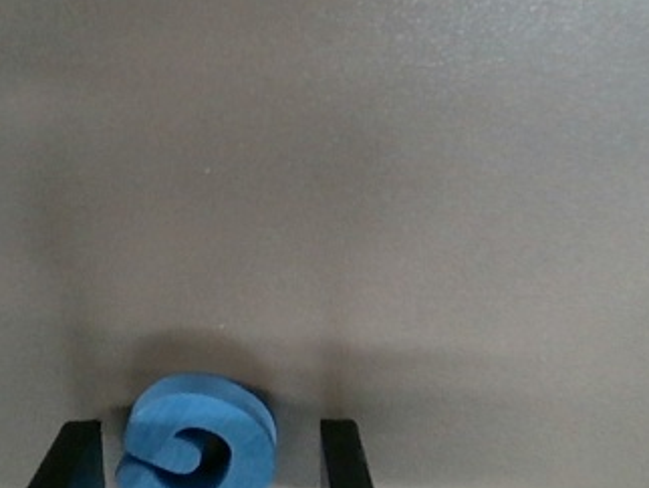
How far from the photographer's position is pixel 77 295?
0.148 metres

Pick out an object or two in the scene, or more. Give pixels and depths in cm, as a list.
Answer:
- blue letter (196, 454): 15.5 cm

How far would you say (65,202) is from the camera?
14.2 cm

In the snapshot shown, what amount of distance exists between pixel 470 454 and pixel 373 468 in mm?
20

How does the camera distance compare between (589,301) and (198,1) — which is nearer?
(198,1)

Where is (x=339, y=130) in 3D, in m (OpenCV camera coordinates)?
(0.003, -0.021, 0.141)

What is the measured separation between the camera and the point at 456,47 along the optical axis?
13.8 centimetres

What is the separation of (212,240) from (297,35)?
0.136ft

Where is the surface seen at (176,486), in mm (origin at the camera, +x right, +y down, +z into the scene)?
(-30, 49, 159)

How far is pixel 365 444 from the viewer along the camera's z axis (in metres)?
0.165

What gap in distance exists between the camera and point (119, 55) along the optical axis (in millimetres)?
133

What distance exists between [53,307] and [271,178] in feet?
0.162

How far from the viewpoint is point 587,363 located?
163 millimetres

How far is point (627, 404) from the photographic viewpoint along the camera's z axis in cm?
16.7

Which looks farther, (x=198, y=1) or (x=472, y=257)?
(x=472, y=257)

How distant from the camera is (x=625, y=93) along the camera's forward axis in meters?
0.144
